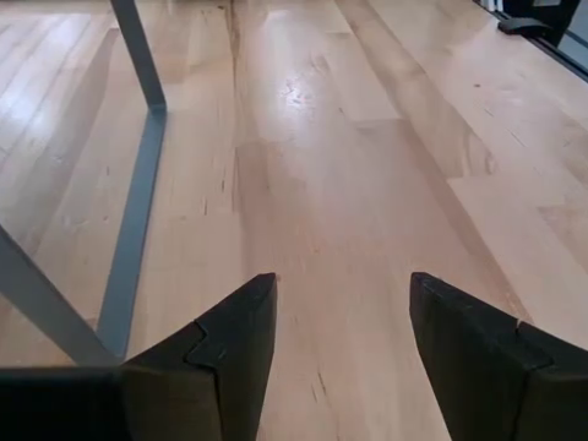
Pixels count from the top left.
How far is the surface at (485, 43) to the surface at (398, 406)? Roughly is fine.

421 mm

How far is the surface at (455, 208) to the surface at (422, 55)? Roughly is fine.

233 mm

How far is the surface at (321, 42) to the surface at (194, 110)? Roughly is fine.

185 mm

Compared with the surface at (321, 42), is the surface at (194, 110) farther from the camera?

no

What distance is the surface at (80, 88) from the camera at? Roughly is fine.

364 mm

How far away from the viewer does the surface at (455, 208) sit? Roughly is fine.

247 mm

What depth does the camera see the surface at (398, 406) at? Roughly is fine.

164 mm

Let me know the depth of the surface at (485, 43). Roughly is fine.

433 mm

